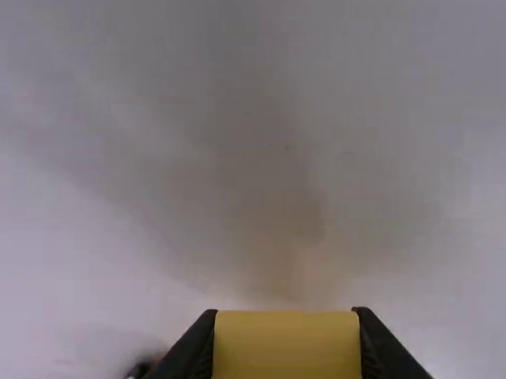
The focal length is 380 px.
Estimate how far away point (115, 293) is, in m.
0.125
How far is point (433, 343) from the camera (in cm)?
13.7
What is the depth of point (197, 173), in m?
0.093
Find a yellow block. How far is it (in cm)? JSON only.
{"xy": [282, 364], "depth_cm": 8.1}
